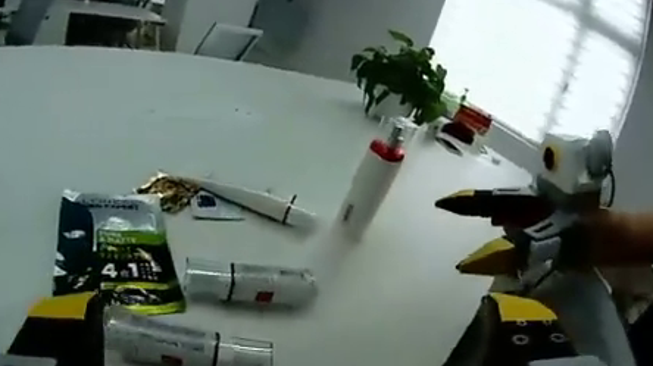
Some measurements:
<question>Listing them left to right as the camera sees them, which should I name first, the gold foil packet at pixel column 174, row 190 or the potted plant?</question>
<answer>the gold foil packet</answer>
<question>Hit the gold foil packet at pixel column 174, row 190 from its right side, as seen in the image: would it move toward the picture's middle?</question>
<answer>no</answer>
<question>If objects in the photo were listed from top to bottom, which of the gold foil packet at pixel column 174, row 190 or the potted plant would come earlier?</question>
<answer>the potted plant</answer>
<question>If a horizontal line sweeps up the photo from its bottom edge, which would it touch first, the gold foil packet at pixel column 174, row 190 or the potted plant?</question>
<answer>the gold foil packet</answer>
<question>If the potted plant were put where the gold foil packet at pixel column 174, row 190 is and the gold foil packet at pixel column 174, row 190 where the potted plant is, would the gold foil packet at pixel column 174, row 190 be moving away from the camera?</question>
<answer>yes</answer>
